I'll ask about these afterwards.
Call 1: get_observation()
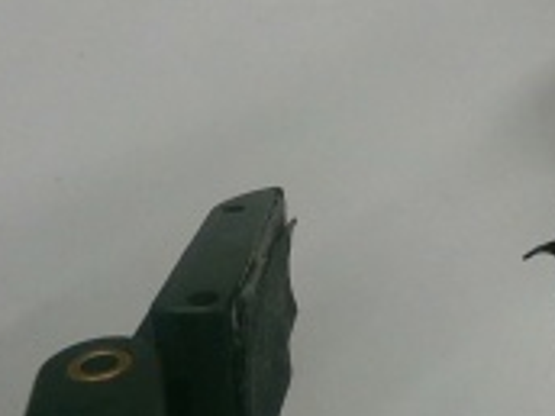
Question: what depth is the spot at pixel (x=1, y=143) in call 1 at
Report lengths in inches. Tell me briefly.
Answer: Approximately 7.7 in.

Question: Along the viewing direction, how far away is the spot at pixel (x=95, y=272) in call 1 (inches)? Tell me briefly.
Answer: The spot at pixel (x=95, y=272) in call 1 sits about 7.2 in away.

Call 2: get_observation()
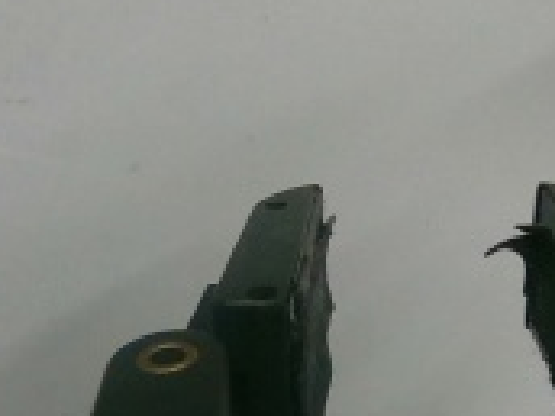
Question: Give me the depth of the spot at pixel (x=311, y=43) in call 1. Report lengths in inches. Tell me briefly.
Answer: It's roughly 8.8 in from the lens.

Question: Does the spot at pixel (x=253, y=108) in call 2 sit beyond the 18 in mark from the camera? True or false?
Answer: false

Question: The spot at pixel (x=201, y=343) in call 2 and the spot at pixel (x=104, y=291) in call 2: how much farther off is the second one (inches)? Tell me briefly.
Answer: The spot at pixel (x=104, y=291) in call 2 is 3.3 in farther back.

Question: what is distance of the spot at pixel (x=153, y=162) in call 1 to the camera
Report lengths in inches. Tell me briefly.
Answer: Estimated at 7.8 in.

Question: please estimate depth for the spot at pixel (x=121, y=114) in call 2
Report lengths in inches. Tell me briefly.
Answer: Looks like 7.3 in.

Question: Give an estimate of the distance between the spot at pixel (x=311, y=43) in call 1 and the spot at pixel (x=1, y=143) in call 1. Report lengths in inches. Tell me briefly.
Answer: Somewhere around 3.7 in.

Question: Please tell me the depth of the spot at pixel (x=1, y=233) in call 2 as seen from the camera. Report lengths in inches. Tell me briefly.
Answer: 6.6 in.

